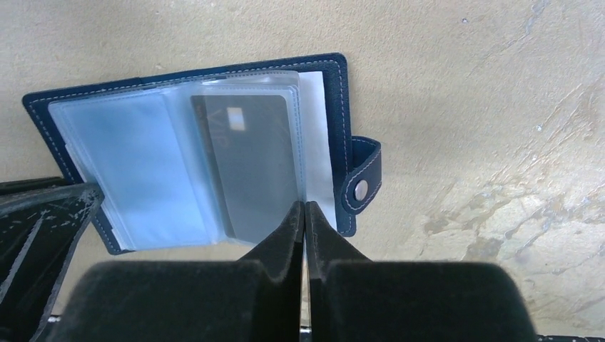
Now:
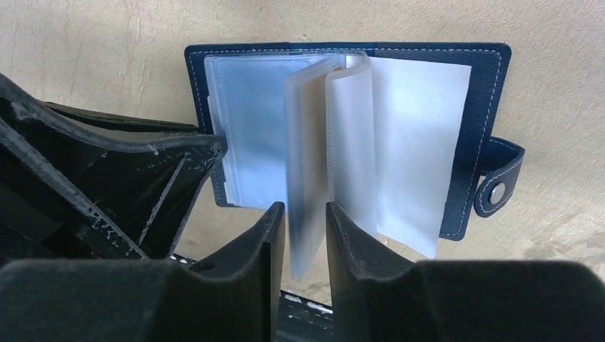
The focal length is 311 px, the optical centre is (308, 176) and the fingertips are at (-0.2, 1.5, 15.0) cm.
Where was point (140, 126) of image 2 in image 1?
out of view
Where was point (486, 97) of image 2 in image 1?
[338, 103]
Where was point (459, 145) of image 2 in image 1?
[330, 150]
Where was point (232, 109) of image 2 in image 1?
[96, 154]
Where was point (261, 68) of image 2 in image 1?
[114, 107]
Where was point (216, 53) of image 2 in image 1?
[61, 98]
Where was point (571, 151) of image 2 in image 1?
[433, 129]
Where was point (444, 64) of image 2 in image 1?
[295, 77]
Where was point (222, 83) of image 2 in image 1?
[76, 129]
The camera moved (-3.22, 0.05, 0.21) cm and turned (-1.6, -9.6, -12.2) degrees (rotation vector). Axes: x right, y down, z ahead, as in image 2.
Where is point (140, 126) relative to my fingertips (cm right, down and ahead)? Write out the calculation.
In image 1: out of view, so can't triangulate
Depth by eye ≈ 15.0 cm
Right of the camera = (x - centre x) * depth / focal length = (140 - 308) * 15.0 / 311 = -8.1 cm
Down from the camera = (y - centre y) * depth / focal length = (126 - 176) * 15.0 / 311 = -2.4 cm
From the fingertips = (right, down, depth) - fingertips = (-8.1, -2.4, 15.0) - (-0.2, 1.5, 15.0) = (-7.9, -3.9, 0.0) cm
Between the fingers? no
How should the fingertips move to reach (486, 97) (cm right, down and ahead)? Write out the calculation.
In image 1: (338, 103)
Lens distortion: small
Without the rotation = (338, 103) rotated by (1.6, 9.6, 12.2) degrees = (409, 105)
Parallax in x = 409 - 486 = -77 px
Pixels from centre = 409 - 308 = 101 px
Depth = (focal length * move right - pixels from centre * move ahead) / parallax = (311 * (-3.22) - 101 * 0.21) / (-77) = (-1001.42 - 21.21) / (-77) = -1022.63 / (-77) = 13.3 cm
Right of the camera = (x - centre x) * depth / focal length = (486 - 308) * 13.3 / 311 = 7.6 cm
Down from the camera = (y - centre y) * depth / focal length = (97 - 176) * 13.3 / 311 = -3.4 cm
From the fingertips = (right, down, depth) - fingertips = (7.6, -3.4, 13.3) - (-0.2, 1.5, 15.0) = (7.8, -4.9, -1.7) cm
Between the fingers? no
